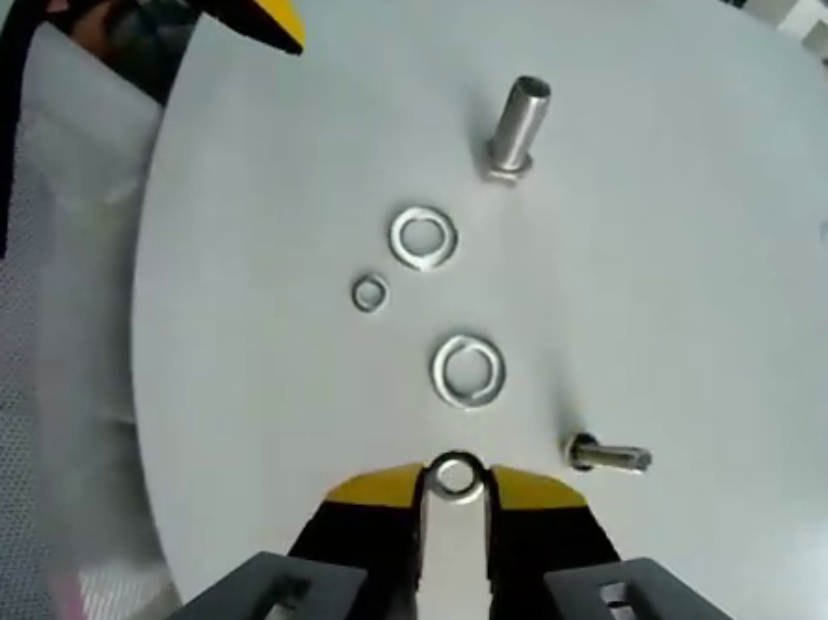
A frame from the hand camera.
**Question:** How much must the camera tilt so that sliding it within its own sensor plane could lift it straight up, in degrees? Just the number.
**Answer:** 74

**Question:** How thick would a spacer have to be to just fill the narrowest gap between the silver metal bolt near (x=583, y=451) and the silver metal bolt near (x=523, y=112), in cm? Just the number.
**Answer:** 13.4

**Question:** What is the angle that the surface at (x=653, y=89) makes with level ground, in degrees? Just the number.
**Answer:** 0

